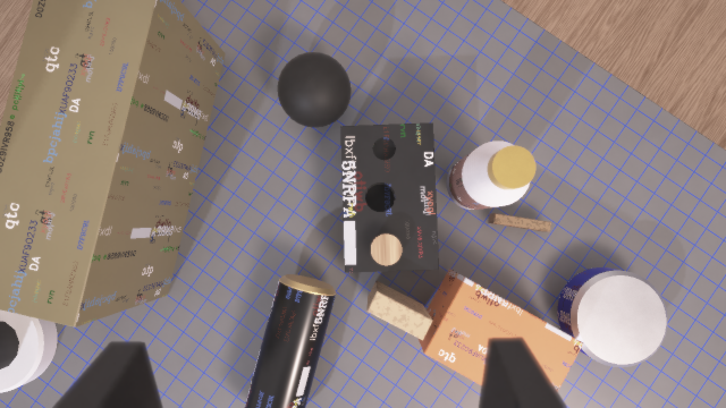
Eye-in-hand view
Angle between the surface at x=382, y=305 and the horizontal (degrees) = 0 deg
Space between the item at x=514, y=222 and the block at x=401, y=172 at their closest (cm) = 5.6 centimeters
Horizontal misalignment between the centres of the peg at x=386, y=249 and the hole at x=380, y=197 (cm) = 4.5 centimeters
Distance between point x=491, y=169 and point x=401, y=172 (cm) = 9.1 centimeters
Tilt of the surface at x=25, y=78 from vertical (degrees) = 90 deg
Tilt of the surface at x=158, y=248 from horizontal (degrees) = 90 deg
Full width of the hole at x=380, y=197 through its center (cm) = 2.6 centimeters
